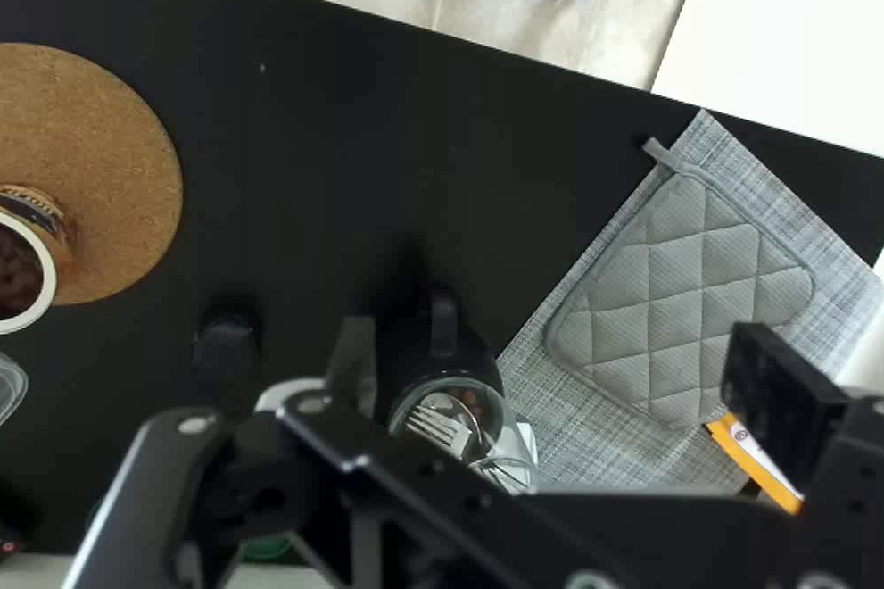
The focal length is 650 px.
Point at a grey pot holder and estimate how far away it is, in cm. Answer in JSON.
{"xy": [722, 255], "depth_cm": 57.8}
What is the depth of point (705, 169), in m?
0.551
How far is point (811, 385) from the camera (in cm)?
12.6
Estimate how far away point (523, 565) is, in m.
0.071
